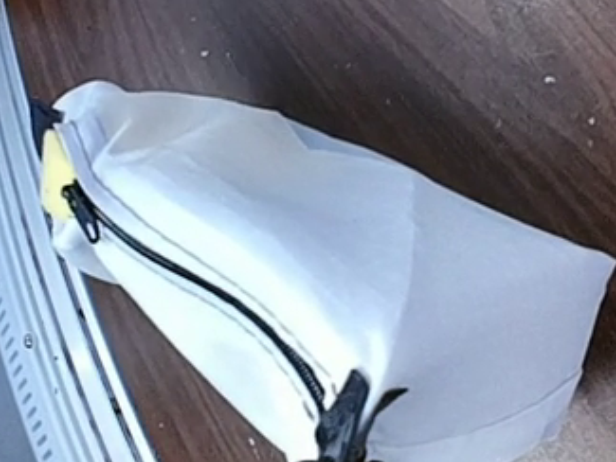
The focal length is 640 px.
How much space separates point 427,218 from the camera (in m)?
0.125

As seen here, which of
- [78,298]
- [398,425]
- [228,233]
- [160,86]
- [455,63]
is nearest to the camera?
[398,425]

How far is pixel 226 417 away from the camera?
0.996ft

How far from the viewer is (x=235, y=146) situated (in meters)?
0.154

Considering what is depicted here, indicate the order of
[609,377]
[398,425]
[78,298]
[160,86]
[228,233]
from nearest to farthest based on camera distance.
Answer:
[398,425], [228,233], [609,377], [160,86], [78,298]

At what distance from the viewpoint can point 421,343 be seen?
0.344 feet

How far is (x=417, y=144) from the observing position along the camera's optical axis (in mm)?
244

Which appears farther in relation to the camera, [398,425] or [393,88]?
[393,88]

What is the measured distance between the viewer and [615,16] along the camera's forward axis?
0.196 metres

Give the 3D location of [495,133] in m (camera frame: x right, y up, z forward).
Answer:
(0.068, 0.035, 0.225)

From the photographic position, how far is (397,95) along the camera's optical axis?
251 millimetres

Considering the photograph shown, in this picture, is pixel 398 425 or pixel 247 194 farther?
pixel 247 194

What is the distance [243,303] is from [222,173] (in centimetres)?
3.3

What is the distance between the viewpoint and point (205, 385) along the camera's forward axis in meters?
0.313

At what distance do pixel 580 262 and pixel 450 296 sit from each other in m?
0.050

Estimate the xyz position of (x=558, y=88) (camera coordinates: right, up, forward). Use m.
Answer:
(0.088, 0.049, 0.210)

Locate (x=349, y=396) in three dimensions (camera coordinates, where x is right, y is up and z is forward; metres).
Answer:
(0.006, -0.026, 0.097)

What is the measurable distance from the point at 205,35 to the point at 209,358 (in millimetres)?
221

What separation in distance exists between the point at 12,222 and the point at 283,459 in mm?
284

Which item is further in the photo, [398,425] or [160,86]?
[160,86]

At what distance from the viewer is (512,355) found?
123 mm
